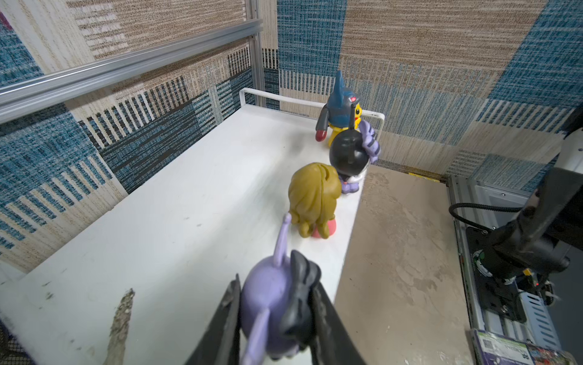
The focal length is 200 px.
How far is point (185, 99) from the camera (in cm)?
54.8
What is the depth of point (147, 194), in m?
0.194
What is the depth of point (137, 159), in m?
0.475
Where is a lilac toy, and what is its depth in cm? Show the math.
Position in the image: (268, 283)
Endpoints: (242, 289), (290, 289)
Span in the image = 290 - 242 = 48 px
True span ≈ 2.0 cm
Depth = focal length * true span / span in the image = 200 * 2.0 / 48 = 8.3 cm
